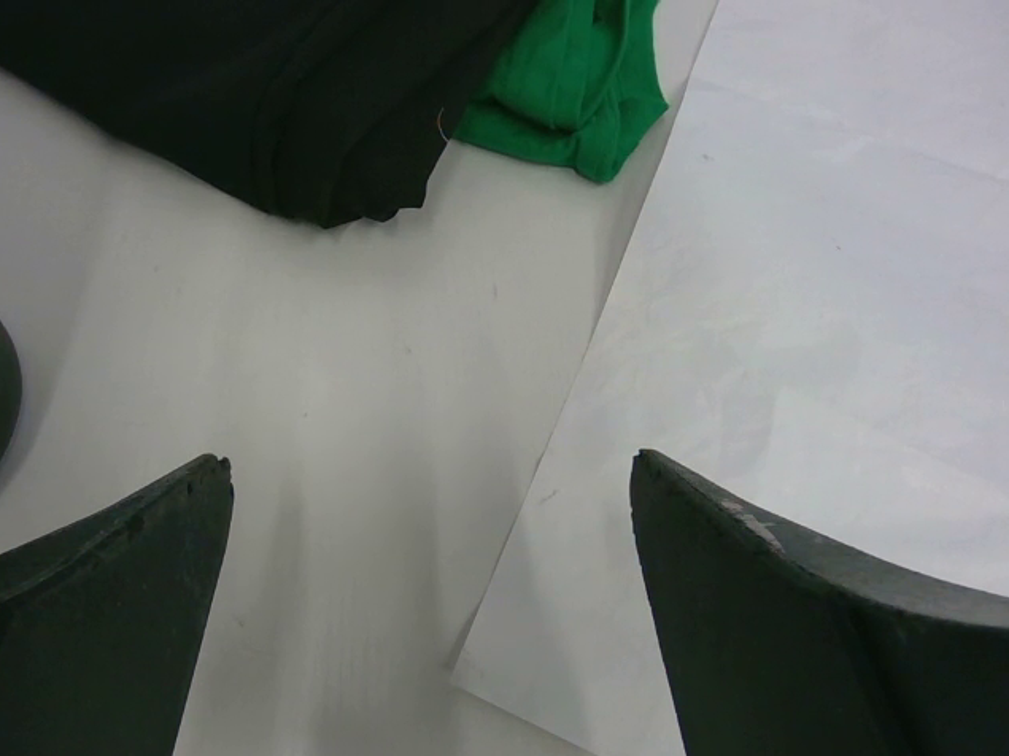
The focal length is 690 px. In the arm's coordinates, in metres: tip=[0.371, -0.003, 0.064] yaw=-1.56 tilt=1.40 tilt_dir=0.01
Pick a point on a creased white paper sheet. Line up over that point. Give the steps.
Creased white paper sheet: pixel (846, 350)
Where the gripper would land: (428, 537)
Error right in the picture: about 0.138 m
Error up in the picture: about 0.063 m
Picture right, in the arm's axes = (cos(yaw), sin(yaw)) = (cos(-1.56), sin(-1.56)) = (0.011, -1.000)
Picture up, in the arm's axes = (-sin(yaw), cos(yaw)) = (1.000, 0.011)
Move = error right * picture right + error up * picture up = 0.138 * (0.011, -1.000) + 0.063 * (1.000, 0.011) = (0.065, -0.137) m
Goal = tip + move = (0.371, -0.003) + (0.065, -0.137) = (0.436, -0.140) m
Length of the move = sqrt(0.065^2 + (-0.137)^2) = 0.152 m
Lined up before moving (within 0.02 m)? 0.152 >= 0.02, so no
